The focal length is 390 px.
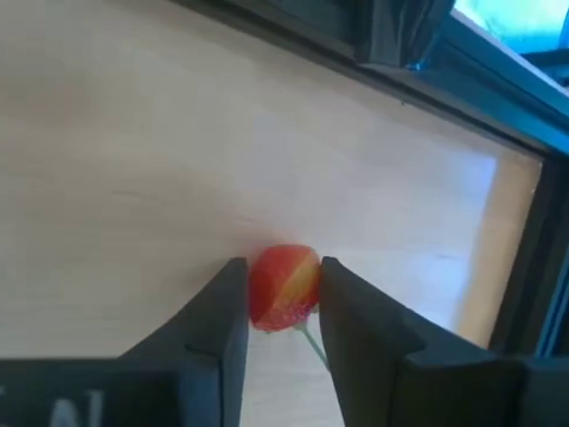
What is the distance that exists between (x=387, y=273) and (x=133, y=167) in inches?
4.07

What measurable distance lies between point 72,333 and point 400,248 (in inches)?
4.60

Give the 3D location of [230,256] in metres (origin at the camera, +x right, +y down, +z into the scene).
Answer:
(-0.016, 0.012, 0.110)

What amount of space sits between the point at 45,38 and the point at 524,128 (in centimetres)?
16.5

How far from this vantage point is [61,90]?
8.1cm

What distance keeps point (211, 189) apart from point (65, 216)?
0.120 feet

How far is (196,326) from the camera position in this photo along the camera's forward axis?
63 mm

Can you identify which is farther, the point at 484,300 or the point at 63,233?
the point at 484,300

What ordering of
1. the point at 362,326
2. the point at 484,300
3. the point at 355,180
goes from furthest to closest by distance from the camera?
the point at 484,300, the point at 355,180, the point at 362,326

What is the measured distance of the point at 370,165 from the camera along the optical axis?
13.5cm

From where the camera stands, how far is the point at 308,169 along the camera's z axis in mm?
120

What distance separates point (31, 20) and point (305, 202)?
3.32 inches

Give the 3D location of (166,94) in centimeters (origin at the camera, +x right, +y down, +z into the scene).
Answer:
(-3.0, -3.0, 9.3)

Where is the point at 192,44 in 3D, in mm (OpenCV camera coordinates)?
(-23, -42, 94)

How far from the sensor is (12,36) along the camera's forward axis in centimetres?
7.5

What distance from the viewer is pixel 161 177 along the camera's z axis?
3.77 inches

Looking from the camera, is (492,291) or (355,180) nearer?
(355,180)

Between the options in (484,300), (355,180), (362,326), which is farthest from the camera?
(484,300)

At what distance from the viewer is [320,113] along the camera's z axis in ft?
0.389

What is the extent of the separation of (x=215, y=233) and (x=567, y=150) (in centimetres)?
16.9

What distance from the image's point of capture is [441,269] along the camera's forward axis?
17.1cm

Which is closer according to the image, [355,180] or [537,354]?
[355,180]

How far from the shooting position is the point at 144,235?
0.314 ft
